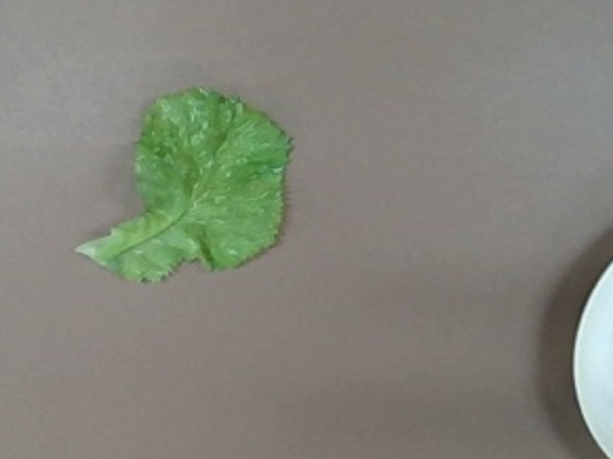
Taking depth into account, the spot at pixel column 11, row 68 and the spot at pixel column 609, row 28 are 42.7 cm apart.
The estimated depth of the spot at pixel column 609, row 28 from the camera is 61.8 cm.
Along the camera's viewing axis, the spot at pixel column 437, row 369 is 62.5 cm out.
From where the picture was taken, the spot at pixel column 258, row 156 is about 59.8 cm away.
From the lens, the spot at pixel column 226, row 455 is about 61.7 cm away.
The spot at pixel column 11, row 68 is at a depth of 58.6 cm.
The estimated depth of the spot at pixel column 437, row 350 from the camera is 62.4 cm.
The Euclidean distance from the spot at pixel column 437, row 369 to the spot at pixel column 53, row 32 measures 37.6 cm.
